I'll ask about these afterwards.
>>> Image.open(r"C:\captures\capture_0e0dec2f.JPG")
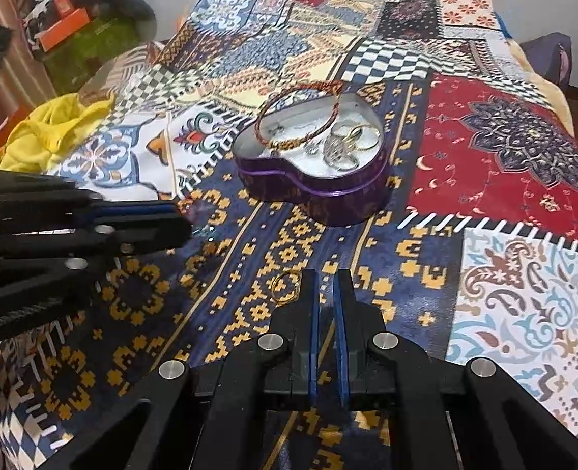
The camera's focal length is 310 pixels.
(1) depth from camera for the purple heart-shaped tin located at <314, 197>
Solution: 16.5 cm
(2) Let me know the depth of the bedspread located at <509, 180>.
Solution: 15.8 cm
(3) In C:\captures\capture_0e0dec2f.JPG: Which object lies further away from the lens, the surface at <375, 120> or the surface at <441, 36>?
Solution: The surface at <441, 36>
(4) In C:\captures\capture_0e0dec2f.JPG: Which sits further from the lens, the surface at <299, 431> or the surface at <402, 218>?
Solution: The surface at <402, 218>
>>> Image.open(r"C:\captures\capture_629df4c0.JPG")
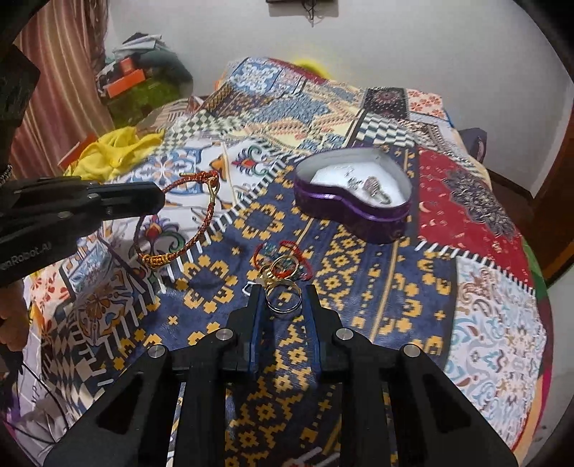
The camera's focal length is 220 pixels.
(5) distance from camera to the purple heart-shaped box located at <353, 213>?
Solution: 15.3 cm
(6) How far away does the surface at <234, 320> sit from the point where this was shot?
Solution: 8.7 cm
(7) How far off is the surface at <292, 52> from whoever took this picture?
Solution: 102.3 cm
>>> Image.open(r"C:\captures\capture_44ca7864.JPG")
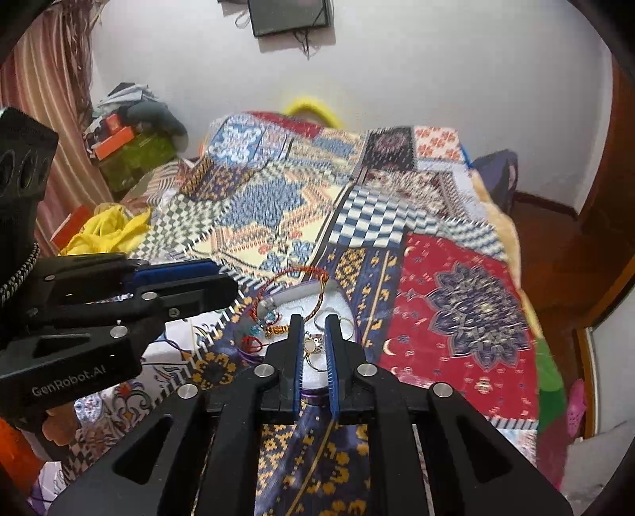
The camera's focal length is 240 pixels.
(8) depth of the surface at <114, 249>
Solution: 45.8 cm
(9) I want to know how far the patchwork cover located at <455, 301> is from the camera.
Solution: 19.5 cm
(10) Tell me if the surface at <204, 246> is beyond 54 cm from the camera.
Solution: No
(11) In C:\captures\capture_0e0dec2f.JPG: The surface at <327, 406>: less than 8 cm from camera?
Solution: No
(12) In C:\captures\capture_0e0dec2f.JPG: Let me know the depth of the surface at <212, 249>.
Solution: 18.9 cm
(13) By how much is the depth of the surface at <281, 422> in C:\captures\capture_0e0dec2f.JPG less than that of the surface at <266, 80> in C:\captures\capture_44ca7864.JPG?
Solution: 98.2 cm
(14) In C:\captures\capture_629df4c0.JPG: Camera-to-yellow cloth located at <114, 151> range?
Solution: 47.8 cm
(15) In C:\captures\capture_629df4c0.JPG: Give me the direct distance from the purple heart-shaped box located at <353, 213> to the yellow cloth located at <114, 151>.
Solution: 66.5 cm
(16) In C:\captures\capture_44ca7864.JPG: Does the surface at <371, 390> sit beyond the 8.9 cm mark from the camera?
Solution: No
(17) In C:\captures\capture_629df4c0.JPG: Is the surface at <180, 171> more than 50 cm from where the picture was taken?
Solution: No
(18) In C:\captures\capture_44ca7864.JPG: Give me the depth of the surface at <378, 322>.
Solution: 20.5 cm
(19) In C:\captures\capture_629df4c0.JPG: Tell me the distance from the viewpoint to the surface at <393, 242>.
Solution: 15.6 cm
